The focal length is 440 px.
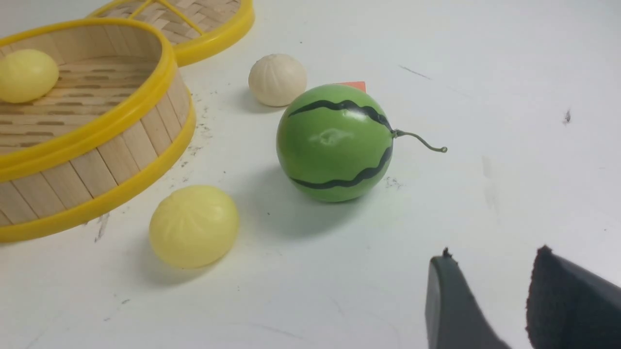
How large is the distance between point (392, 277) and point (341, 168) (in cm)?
7.1

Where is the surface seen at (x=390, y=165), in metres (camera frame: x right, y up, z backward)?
(0.053, 0.013, -0.326)

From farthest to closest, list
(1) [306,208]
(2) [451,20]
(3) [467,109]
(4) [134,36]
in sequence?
(2) [451,20] > (4) [134,36] > (3) [467,109] > (1) [306,208]

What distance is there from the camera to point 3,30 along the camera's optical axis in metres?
0.604

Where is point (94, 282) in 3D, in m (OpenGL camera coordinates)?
(-0.142, -0.063, -0.279)

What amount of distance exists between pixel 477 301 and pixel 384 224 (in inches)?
2.92

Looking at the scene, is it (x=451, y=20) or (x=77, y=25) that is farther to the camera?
(x=451, y=20)

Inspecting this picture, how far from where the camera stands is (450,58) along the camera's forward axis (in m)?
0.429

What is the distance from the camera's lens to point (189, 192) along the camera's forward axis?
0.900ft

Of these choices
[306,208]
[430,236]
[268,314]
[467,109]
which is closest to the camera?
[268,314]

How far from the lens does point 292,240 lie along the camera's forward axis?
0.937ft

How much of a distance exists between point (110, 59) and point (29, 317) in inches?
10.34

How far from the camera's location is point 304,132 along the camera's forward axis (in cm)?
25.8

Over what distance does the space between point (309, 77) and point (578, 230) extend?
27.2 cm

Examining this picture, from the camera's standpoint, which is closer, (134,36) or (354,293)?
(354,293)

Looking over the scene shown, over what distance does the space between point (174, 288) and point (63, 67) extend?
0.293 m

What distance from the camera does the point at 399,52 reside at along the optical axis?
44.9 centimetres

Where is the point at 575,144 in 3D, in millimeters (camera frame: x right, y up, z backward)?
(185, 27, -321)

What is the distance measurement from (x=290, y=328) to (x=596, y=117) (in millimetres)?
283

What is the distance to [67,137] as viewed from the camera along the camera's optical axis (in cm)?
28.3

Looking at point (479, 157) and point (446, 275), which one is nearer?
point (446, 275)

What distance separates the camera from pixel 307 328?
24.0cm

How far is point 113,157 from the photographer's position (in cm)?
30.8
